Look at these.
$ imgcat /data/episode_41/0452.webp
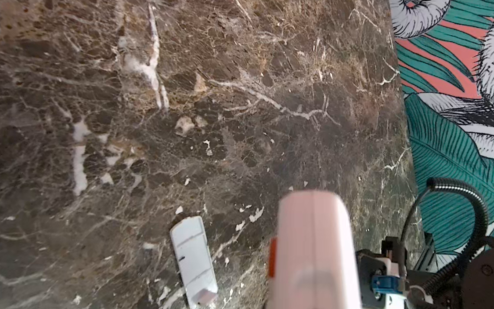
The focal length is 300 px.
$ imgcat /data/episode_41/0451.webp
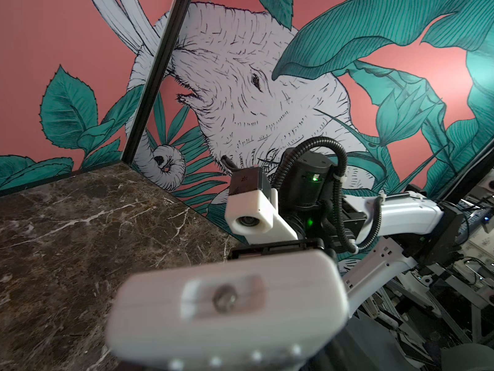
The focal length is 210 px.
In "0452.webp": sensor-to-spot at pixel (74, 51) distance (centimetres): 19.5
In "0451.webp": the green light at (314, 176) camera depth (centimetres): 23.8
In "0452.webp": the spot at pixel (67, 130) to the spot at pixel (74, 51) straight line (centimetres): 4.4
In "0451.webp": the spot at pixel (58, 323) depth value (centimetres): 33.4
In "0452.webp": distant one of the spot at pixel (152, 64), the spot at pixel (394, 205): spot at pixel (394, 205)
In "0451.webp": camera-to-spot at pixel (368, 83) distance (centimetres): 61.9
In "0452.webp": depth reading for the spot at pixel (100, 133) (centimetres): 20.0
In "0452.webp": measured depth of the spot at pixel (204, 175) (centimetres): 24.8
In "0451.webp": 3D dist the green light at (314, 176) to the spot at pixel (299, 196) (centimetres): 3.0
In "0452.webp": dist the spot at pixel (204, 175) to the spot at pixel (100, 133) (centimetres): 7.7
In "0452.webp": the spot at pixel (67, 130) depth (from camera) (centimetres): 18.9
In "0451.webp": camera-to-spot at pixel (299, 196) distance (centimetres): 25.1
